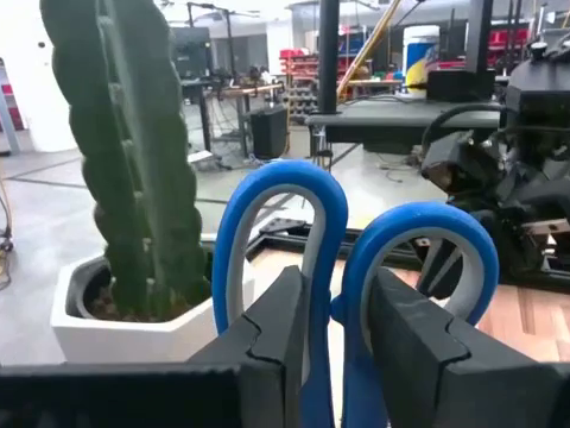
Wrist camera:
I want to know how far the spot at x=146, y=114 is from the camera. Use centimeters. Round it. I'd estimate 23 cm.
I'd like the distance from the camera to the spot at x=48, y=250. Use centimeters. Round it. 272 cm, roughly.
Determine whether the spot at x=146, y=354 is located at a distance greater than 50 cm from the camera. no
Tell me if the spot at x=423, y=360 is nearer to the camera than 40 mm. no
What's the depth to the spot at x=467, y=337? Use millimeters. Looks like 65 mm.
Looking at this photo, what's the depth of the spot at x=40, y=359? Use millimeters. Depth: 1684 mm.
